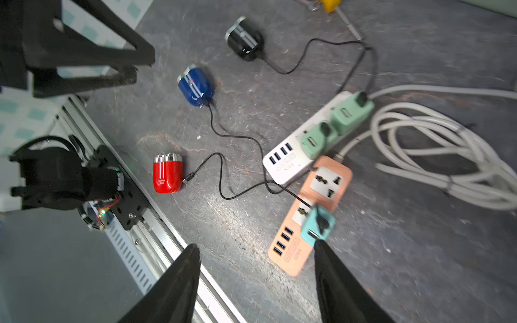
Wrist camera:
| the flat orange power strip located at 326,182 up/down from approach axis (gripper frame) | Down: 2.2 inches |
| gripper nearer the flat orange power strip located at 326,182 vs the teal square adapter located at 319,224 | The teal square adapter |
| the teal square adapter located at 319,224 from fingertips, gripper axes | Right: 2.9 inches / down: 2.7 inches / forward: 3.5 inches |
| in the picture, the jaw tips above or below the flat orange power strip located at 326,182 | Below |
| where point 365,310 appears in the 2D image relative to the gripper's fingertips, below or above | Below |
